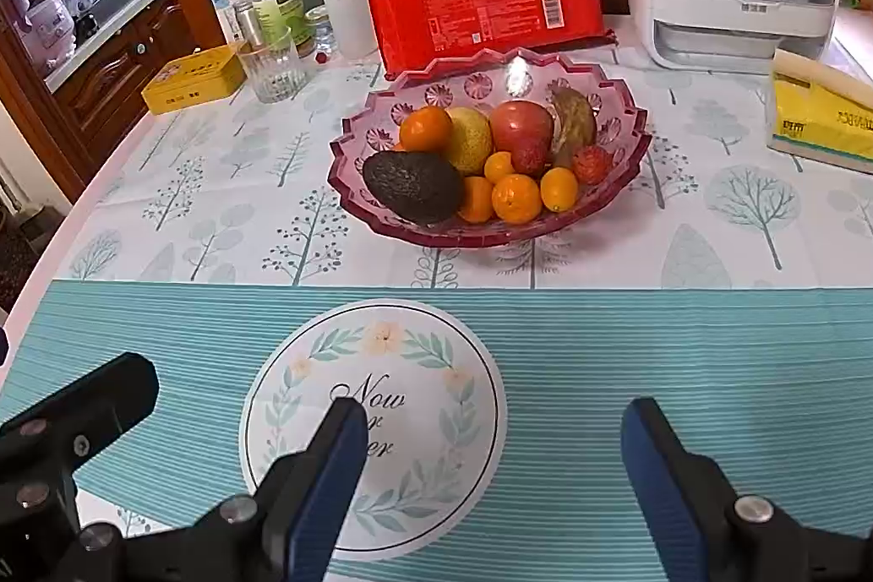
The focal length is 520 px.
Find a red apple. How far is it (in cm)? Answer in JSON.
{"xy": [517, 122], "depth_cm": 43.8}
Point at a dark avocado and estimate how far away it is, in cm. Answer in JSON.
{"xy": [414, 183], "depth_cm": 38.4}
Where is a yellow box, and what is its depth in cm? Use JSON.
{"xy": [203, 77], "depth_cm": 65.3}
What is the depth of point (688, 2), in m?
0.48
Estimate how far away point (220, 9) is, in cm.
69.2
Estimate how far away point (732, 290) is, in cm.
37.7
